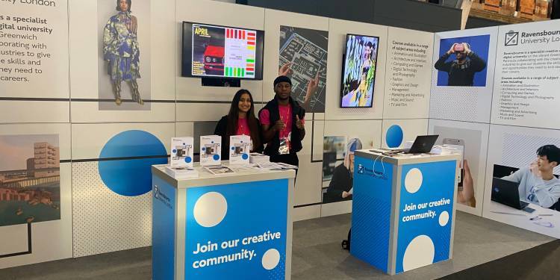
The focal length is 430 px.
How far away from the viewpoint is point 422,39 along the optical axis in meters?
5.80

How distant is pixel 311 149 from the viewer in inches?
195

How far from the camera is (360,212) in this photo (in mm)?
3854

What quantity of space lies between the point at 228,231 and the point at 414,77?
13.1 ft

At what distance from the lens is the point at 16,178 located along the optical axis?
11.3 feet

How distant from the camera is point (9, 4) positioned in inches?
129

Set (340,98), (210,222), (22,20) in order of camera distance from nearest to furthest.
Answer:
(210,222) < (22,20) < (340,98)

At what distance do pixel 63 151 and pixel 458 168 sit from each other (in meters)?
3.48

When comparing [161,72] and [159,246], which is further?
[161,72]

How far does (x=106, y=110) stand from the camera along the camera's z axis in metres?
3.74

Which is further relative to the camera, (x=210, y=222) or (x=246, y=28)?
(x=246, y=28)

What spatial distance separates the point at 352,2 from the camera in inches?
258

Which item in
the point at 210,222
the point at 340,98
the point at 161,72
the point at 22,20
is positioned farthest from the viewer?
the point at 340,98

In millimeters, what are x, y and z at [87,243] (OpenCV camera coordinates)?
(-1710, 923, 3785)

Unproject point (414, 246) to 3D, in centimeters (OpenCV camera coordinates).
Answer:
(115, 92, 366)

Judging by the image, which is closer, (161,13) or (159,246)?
(159,246)

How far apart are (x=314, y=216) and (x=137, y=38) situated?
110 inches

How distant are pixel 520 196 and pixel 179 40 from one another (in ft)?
13.7

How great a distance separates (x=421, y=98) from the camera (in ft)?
19.5

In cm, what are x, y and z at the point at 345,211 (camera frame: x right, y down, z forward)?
(83, 91, 538)

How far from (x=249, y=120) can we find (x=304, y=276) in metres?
1.47

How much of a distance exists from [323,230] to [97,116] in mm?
2573

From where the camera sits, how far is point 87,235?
3775 millimetres
